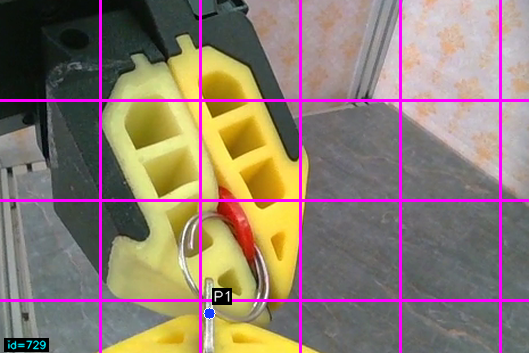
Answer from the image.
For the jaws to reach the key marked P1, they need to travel 0.0 cm left, 1.3 cm up and 0.7 cm back.
